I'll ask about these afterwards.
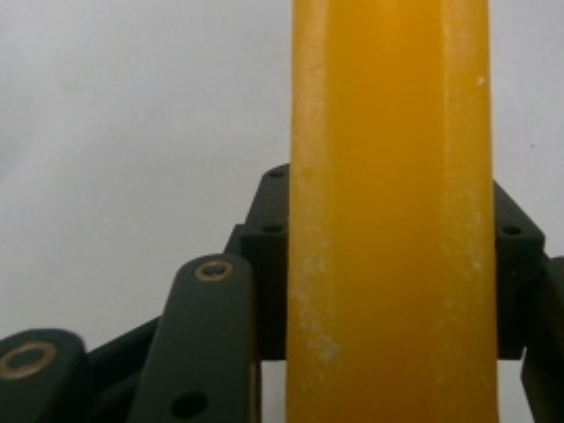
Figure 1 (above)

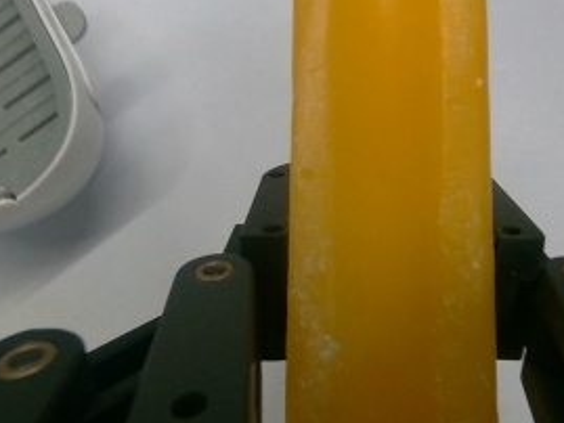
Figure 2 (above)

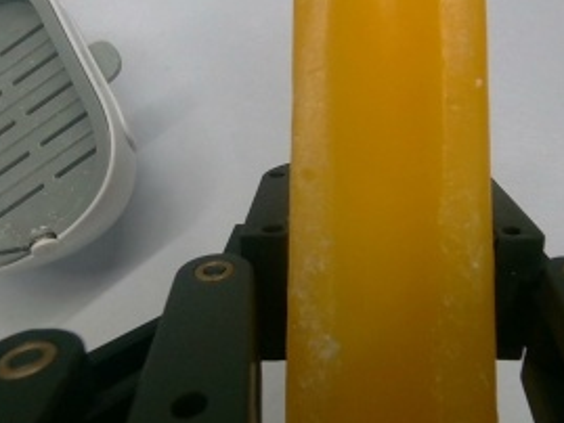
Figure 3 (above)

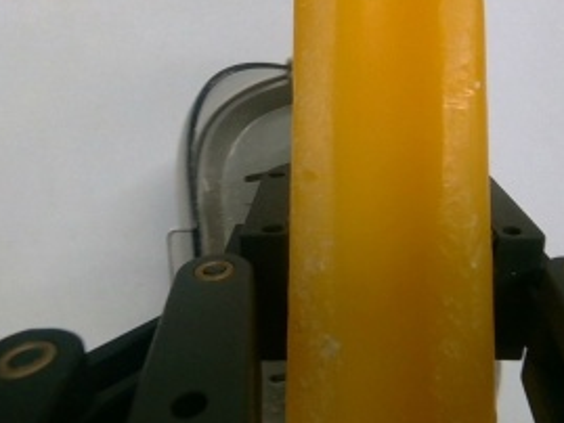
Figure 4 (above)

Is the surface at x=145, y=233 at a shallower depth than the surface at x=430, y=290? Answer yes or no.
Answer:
No
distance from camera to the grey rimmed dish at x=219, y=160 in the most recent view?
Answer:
155 mm
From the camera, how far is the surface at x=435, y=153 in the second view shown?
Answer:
71 mm
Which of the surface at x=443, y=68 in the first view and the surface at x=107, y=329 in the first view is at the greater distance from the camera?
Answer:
The surface at x=107, y=329 in the first view
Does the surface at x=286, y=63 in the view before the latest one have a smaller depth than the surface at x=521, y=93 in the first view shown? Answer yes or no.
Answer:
No
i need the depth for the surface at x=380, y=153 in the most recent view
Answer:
72 mm
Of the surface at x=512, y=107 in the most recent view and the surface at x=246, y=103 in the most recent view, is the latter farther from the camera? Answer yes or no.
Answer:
No
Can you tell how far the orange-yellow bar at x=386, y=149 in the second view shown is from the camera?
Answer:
72 mm
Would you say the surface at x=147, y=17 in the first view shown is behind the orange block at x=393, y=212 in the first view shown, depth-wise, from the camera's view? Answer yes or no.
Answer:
Yes
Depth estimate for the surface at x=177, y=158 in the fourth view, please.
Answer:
183 mm
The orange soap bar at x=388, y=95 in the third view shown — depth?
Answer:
73 mm
